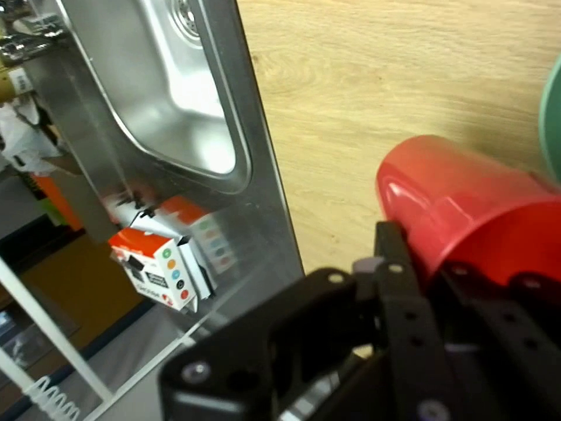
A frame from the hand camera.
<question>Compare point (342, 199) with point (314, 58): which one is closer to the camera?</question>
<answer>point (314, 58)</answer>
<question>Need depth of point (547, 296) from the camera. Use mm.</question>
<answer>108 mm</answer>
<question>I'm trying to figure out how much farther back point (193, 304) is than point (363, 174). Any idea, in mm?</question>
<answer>557 mm</answer>
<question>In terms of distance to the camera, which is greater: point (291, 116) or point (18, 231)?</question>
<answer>point (18, 231)</answer>
